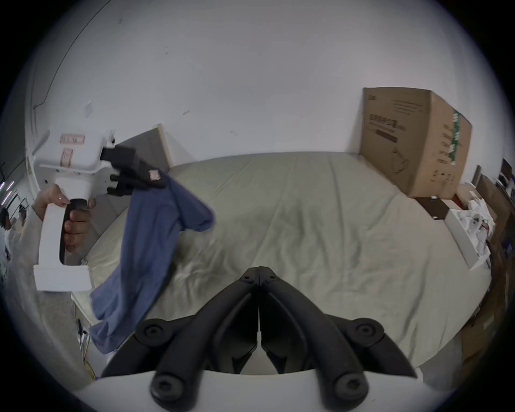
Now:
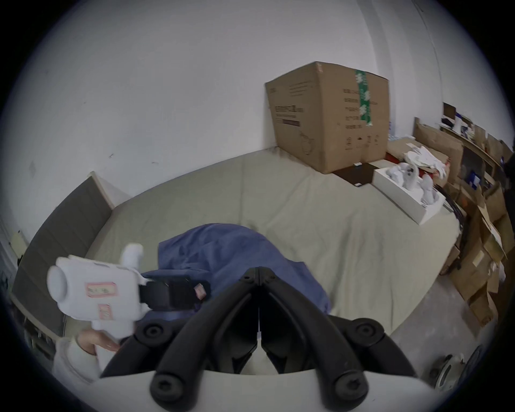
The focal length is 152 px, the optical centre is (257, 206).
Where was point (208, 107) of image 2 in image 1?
[304, 93]
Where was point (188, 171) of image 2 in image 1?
[266, 151]
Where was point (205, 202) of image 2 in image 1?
[297, 189]
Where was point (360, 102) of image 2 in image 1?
[452, 140]
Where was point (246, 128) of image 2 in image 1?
[336, 126]
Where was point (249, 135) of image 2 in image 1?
[337, 134]
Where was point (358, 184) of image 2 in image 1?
[435, 217]
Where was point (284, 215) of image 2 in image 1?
[381, 227]
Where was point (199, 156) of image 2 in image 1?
[282, 140]
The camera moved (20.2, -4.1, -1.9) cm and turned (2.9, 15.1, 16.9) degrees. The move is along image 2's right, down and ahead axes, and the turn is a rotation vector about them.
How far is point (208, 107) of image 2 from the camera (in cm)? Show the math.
Match in image 1: (304, 93)
Lens distortion: too large to triangulate
Estimated depth ≈ 84.4 cm
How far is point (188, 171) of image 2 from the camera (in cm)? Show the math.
Match in image 1: (266, 151)
Lens distortion: too large to triangulate
Estimated depth ≈ 104.4 cm
